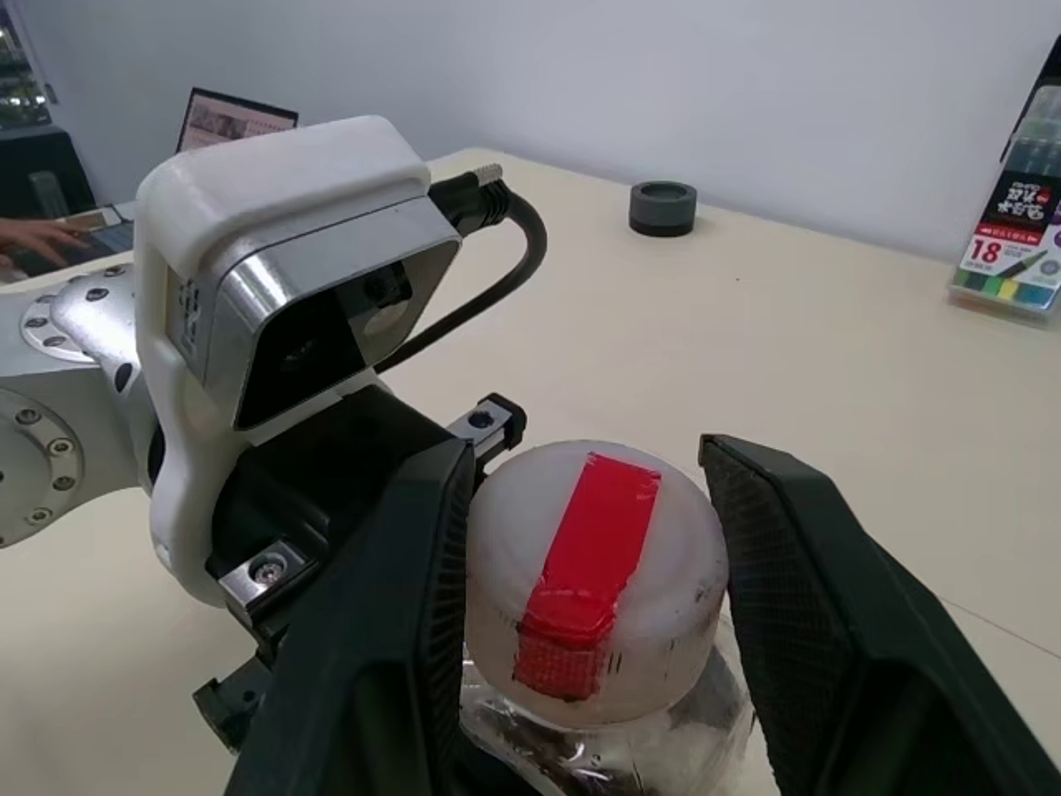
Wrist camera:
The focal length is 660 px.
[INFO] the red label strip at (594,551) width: 0.010 meters
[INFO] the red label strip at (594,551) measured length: 0.034 meters
